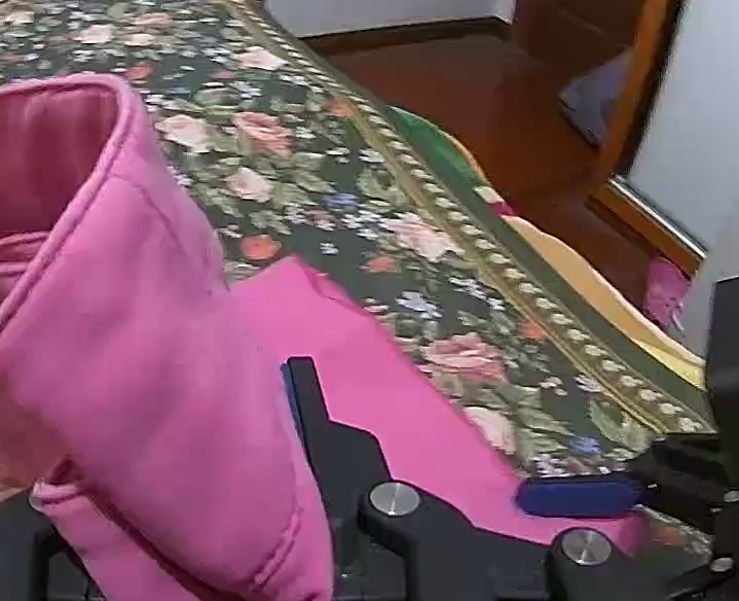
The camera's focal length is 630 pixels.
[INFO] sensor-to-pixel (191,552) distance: 6.9 cm
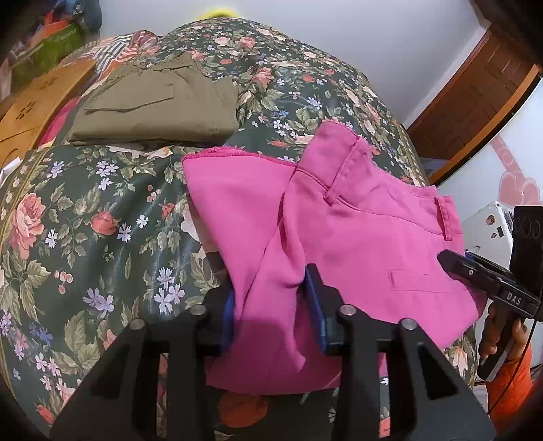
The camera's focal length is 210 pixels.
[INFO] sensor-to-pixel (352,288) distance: 11.0 cm
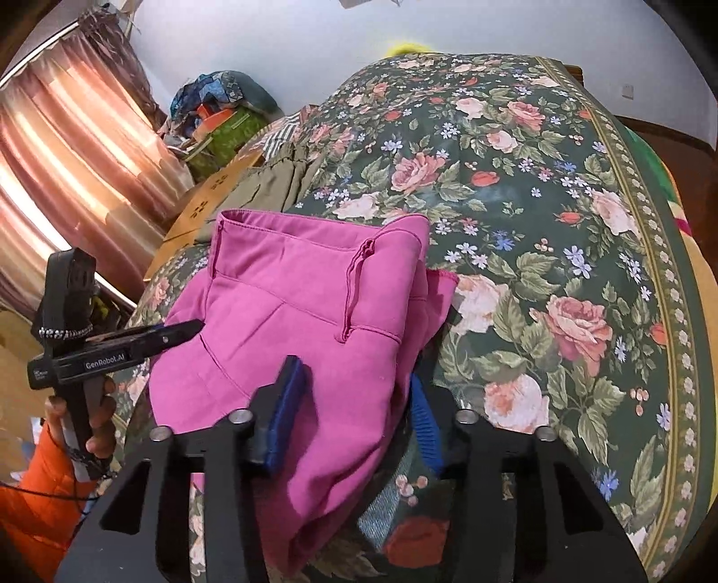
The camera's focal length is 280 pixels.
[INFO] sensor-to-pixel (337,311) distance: 12.7 cm
